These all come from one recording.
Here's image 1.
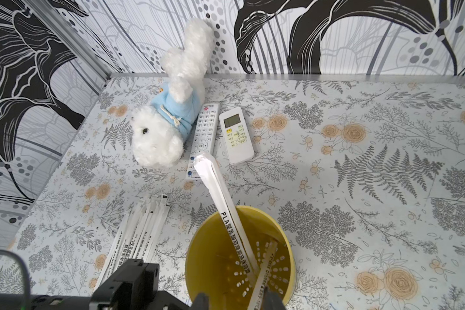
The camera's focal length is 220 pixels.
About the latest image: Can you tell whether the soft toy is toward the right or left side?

left

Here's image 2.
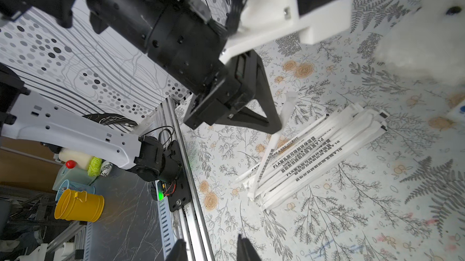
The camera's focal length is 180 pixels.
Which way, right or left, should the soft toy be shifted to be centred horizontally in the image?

left

